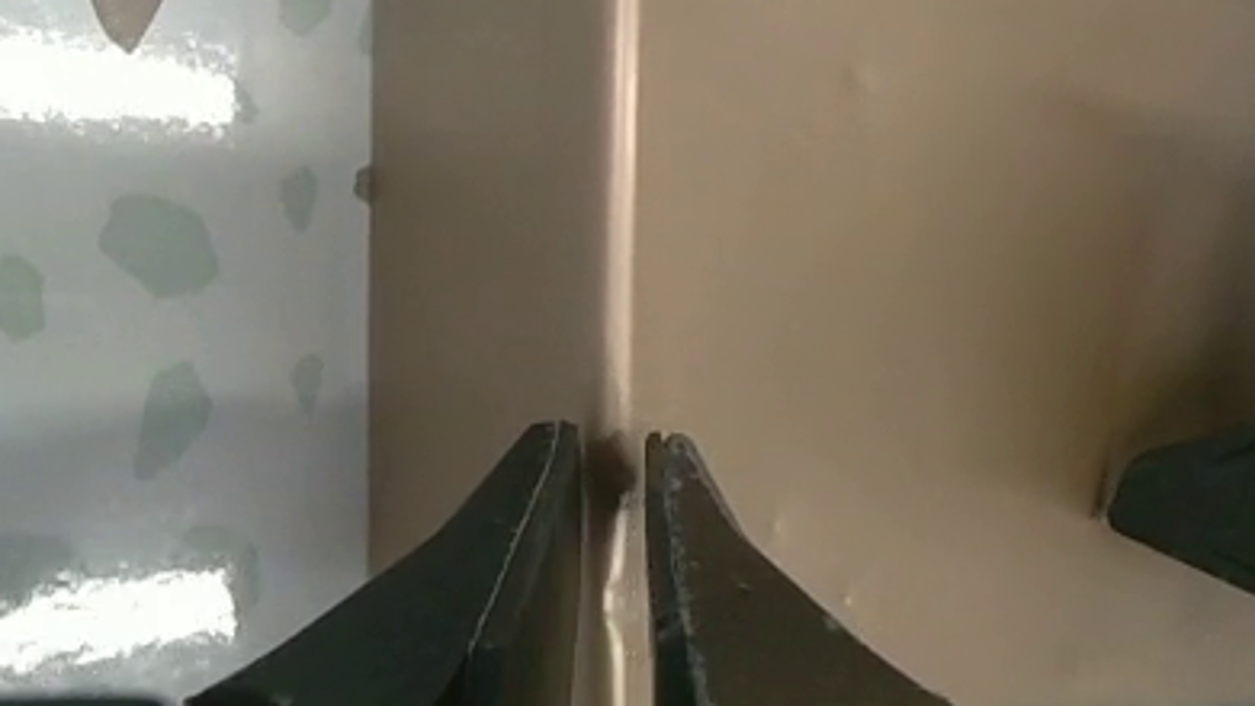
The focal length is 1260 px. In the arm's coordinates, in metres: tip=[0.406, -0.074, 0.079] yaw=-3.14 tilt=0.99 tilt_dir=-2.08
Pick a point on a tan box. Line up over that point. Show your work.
Tan box: at (845, 33)
Spot straight below the gripper: (452, 408)
Error right in the picture: about 0.040 m
Error up in the picture: about 0.053 m
Picture right, in the arm's axes = (cos(yaw), sin(yaw)) = (cos(-3.14), sin(-3.14)) = (-1.000, -0.002)
Picture up, in the arm's axes = (-sin(yaw), cos(yaw)) = (0.002, -1.000)
Move = error right * picture right + error up * picture up = 0.040 * (-1.000, -0.002) + 0.053 * (0.002, -1.000) = (-0.040, -0.053) m
Target = tip + move = (0.406, -0.074) + (-0.040, -0.053) = (0.366, -0.127) m
Distance to move = sqrt((-0.040)^2 + (-0.053)^2) = 0.066 m
Lined up already (within 0.02 m)? 0.066 >= 0.02, so no
